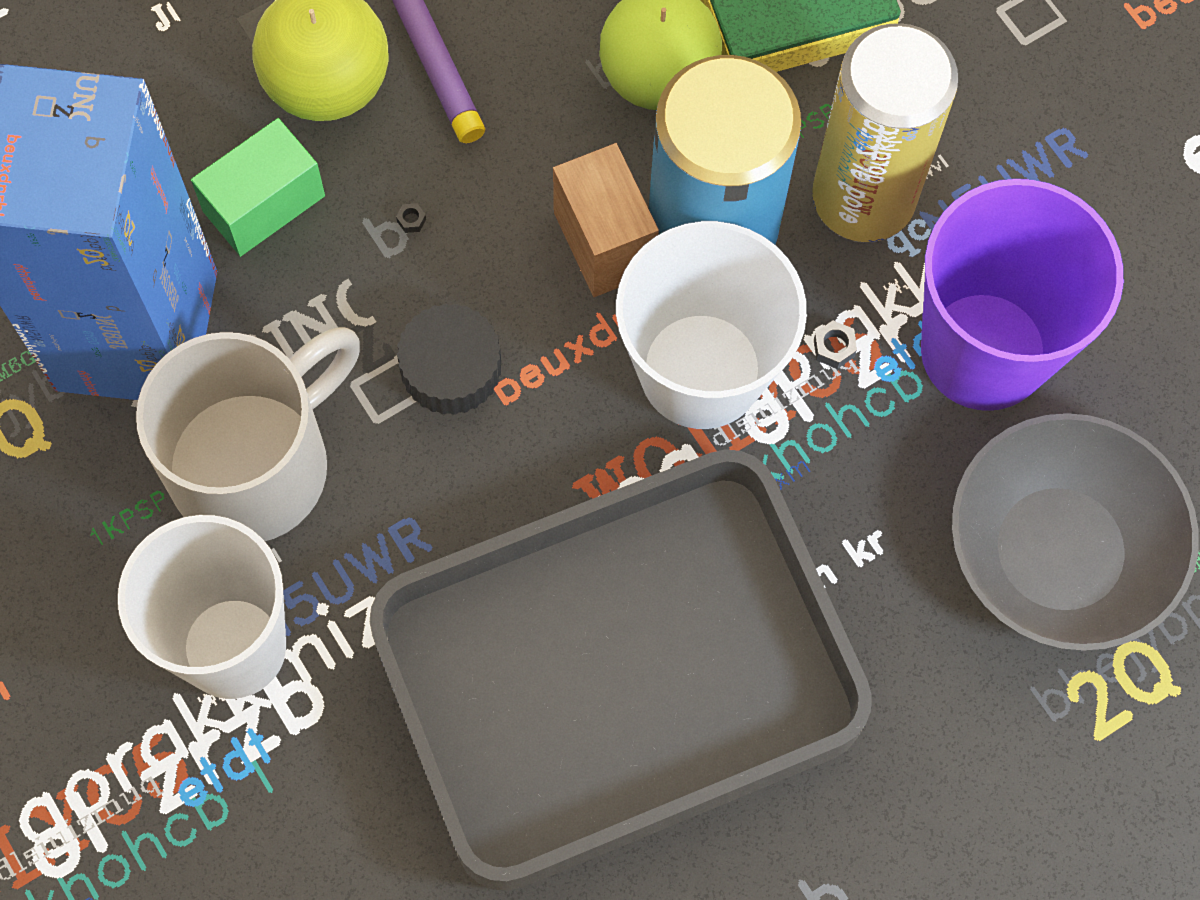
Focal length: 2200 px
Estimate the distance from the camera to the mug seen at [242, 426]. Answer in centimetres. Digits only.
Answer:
107.2
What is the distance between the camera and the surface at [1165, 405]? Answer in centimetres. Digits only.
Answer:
108.5
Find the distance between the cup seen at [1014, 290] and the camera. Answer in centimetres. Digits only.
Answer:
108.8
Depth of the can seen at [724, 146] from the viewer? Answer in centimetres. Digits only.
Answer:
99.2
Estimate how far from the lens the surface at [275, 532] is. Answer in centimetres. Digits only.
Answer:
105.1
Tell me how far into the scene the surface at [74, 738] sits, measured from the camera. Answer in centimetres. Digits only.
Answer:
102.6
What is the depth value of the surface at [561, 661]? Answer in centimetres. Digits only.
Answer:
103.7
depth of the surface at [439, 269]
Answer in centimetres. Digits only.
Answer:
110.4
